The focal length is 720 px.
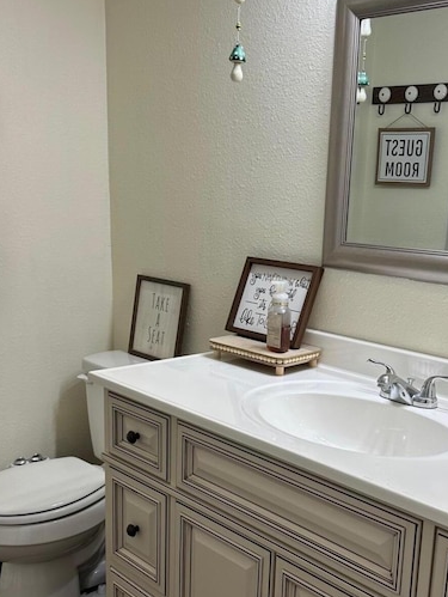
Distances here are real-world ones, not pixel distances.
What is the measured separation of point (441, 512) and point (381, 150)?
0.96m

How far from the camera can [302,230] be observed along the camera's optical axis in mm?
1921

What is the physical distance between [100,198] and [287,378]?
3.74 ft

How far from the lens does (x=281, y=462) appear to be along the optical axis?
1287mm

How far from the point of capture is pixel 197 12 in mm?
2158

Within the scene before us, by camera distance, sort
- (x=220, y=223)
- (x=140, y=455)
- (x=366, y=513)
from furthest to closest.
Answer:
(x=220, y=223) > (x=140, y=455) > (x=366, y=513)

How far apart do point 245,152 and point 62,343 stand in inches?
37.9

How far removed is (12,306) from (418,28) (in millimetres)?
1489

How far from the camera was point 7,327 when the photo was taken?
239 centimetres

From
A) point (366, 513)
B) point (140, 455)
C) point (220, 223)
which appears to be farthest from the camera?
point (220, 223)

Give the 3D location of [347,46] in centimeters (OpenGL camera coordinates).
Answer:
(29, 59, -176)

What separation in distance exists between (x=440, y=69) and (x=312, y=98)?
14.2 inches

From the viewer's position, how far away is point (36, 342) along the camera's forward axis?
246 cm

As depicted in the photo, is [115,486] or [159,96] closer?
[115,486]

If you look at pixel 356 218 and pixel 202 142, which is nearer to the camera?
pixel 356 218

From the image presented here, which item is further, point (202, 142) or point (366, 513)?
point (202, 142)

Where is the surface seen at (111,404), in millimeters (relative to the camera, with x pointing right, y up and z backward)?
(-264, -252, -1705)

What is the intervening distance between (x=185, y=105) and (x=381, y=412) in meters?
1.16

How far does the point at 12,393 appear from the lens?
7.97ft

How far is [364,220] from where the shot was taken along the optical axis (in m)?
1.76

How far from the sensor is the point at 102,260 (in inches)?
102

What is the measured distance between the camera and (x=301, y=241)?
1926mm

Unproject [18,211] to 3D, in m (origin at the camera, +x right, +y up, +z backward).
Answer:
(-0.65, 0.27, -2.37)
